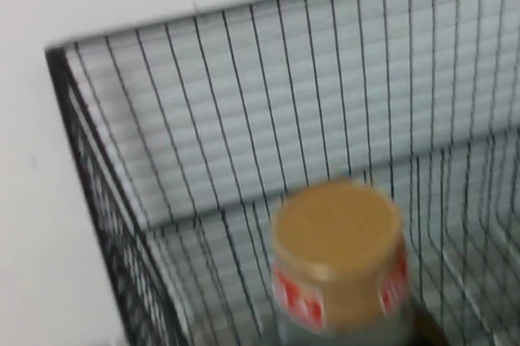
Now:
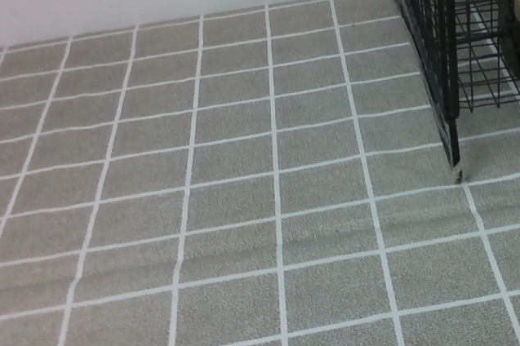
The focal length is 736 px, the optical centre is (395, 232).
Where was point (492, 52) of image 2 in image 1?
out of view
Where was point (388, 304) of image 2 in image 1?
out of view
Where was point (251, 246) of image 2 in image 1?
out of view
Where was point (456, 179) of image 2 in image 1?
out of view
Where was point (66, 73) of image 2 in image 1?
out of view
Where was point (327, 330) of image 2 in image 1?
out of view
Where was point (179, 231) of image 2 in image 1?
out of view
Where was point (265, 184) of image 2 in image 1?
out of view
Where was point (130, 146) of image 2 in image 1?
out of view
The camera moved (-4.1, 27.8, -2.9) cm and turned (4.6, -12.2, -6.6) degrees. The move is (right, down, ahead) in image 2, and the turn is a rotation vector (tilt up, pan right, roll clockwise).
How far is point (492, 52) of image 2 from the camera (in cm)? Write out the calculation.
Same point in image 1: out of view, so can't triangulate
Estimated depth ≈ 46.6 cm
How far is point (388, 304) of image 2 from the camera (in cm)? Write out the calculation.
Same point in image 1: out of view, so can't triangulate
Estimated depth ≈ 31.8 cm
